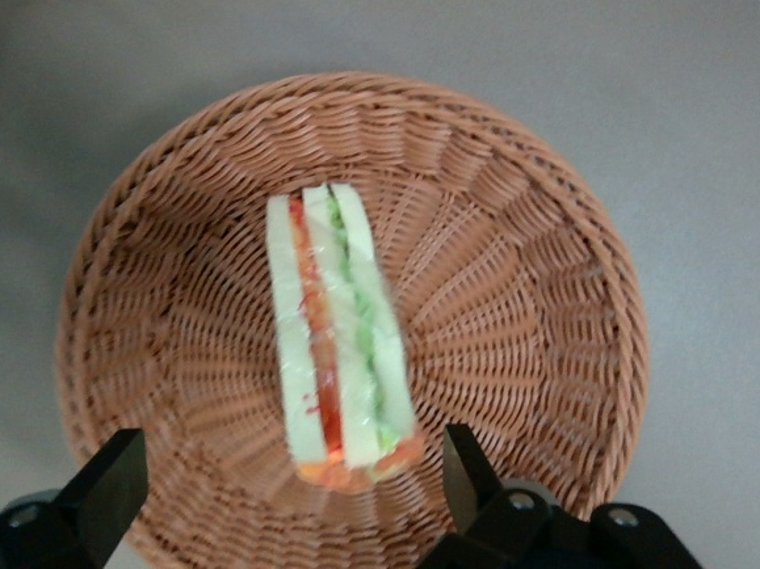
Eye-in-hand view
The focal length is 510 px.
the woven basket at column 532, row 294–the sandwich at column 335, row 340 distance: 13.4 cm
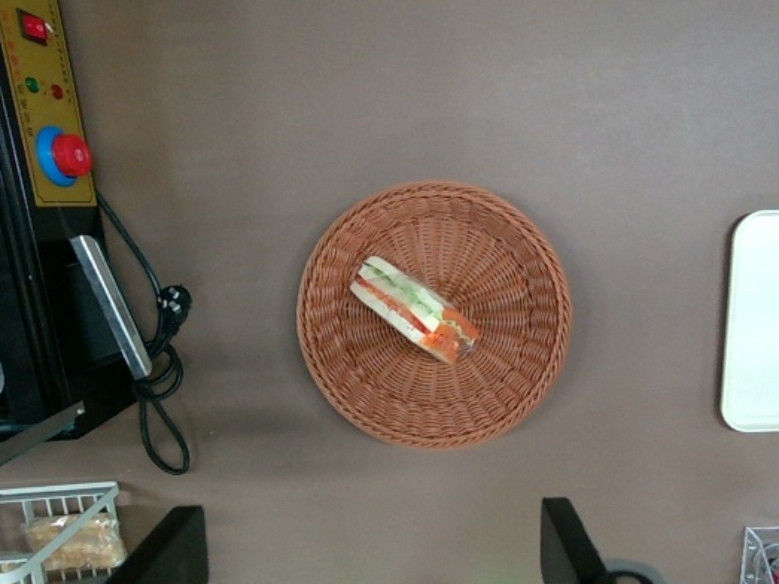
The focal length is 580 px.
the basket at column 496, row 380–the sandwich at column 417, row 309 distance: 16.1 cm
